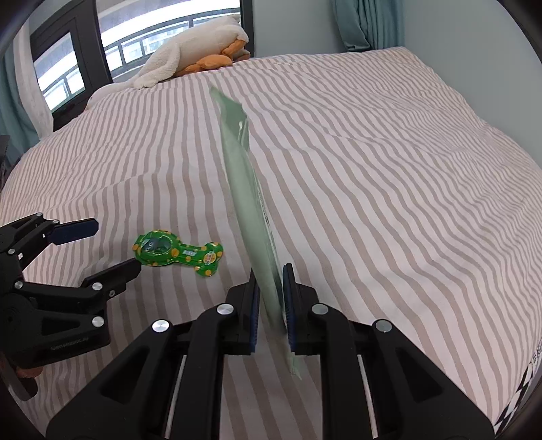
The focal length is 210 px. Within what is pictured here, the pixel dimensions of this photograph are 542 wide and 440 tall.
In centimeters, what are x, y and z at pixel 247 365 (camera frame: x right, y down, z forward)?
(-1.8, 11.0, 12.7)

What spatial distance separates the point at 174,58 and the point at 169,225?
63.4 centimetres

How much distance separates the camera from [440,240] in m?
0.19

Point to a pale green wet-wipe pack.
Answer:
[249,192]

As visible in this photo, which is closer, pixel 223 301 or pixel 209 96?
pixel 223 301

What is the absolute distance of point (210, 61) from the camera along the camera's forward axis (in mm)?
541

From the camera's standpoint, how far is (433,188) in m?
0.23

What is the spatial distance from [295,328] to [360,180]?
0.22 meters

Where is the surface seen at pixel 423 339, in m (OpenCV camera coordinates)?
(0.124, 0.099, 0.113)

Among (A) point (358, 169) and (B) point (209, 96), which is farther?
(B) point (209, 96)

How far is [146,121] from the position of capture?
1.220 ft

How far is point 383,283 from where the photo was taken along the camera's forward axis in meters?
0.16

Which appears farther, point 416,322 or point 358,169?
point 358,169

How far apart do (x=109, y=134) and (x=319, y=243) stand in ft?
1.71

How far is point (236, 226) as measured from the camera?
205mm

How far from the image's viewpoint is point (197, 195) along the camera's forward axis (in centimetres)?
23.2

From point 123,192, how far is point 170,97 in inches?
13.07

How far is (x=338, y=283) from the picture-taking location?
0.17 m
